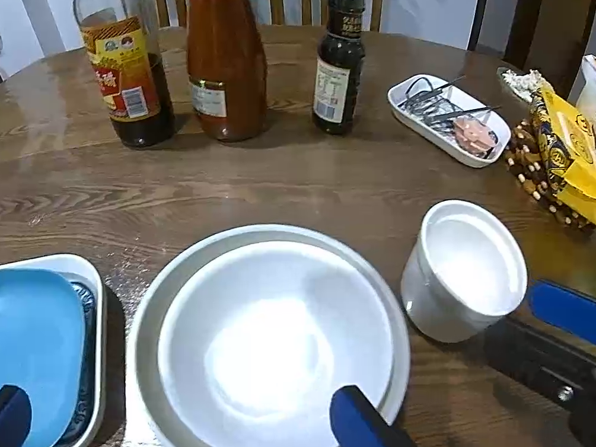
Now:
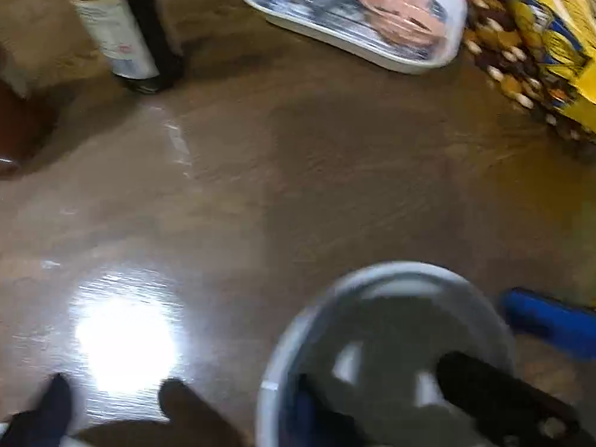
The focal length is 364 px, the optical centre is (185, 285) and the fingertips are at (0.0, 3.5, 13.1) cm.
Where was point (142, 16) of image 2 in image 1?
[350, 88]
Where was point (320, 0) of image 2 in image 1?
[428, 114]
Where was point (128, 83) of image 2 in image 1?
[319, 122]
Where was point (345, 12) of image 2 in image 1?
[441, 126]
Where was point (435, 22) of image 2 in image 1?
[491, 142]
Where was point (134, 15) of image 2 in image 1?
[347, 85]
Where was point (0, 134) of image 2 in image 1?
[241, 114]
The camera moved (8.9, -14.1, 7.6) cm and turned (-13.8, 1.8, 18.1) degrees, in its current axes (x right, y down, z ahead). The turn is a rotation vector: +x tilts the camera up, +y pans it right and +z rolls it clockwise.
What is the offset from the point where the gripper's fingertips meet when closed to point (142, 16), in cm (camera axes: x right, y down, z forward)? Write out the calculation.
Match in image 1: (350, 88)
Lens distortion: too large to triangulate
Depth by eye ≈ 13.9 cm
Right of the camera ≈ -2.1 cm
Down from the camera ≈ -12.9 cm
From the fingertips = (right, down, depth) - fingertips = (-2.1, -12.9, 13.9) - (0.0, 3.5, 13.1) = (-2.1, -16.4, 0.8) cm
Between the fingers? no
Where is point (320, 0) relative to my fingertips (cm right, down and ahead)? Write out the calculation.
Match in image 1: (428, 114)
Lens distortion: too large to triangulate
Depth by eye ≈ 17.5 cm
Right of the camera ≈ 9.1 cm
Down from the camera ≈ -19.1 cm
From the fingertips = (right, down, depth) - fingertips = (9.1, -19.1, 17.5) - (0.0, 3.5, 13.1) = (9.1, -22.6, 4.4) cm
Between the fingers? no
